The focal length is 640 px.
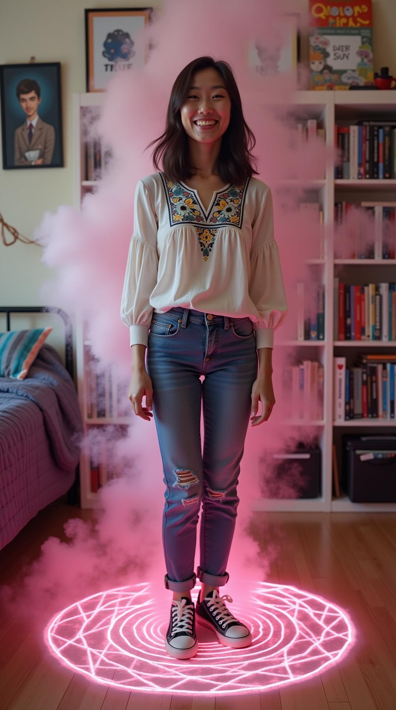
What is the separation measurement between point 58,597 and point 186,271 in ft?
3.40

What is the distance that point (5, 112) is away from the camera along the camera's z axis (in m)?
2.80

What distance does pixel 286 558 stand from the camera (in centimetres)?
211

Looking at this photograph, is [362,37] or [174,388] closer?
[174,388]

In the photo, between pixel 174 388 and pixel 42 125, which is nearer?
pixel 174 388

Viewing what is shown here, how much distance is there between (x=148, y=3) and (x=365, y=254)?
141cm

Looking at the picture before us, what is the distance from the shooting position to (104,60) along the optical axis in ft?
8.95

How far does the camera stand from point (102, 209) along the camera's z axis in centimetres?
220

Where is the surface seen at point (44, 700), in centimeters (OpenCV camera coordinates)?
(-32, 73, 135)

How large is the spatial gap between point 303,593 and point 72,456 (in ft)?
3.51

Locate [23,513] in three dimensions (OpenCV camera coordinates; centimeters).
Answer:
(-55, 50, 204)

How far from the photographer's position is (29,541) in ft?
7.45

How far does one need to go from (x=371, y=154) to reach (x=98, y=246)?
3.96 ft

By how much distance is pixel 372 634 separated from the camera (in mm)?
1604

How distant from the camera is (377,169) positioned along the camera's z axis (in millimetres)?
2609

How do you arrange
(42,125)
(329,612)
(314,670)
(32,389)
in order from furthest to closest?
(42,125) > (32,389) > (329,612) > (314,670)

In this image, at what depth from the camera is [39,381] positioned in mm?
2527

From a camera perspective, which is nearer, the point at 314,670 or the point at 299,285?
the point at 314,670

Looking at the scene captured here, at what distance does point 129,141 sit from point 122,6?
39.2 inches

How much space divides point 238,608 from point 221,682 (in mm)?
345

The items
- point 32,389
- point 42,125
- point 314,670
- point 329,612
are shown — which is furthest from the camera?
point 42,125

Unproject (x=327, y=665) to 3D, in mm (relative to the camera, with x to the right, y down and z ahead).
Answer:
(297, 710, 1468)

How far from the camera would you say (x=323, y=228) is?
2549 millimetres
